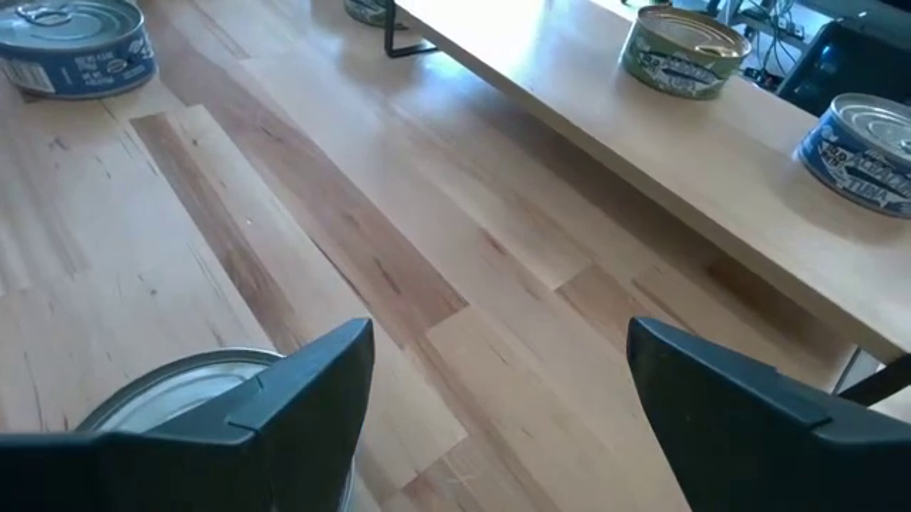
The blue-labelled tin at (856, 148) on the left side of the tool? Nope.
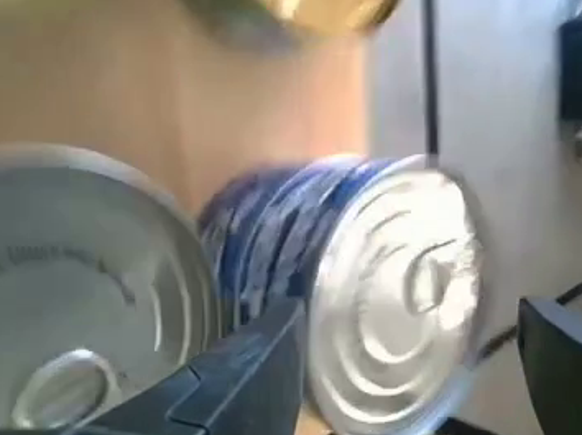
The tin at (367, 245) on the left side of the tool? Yep.
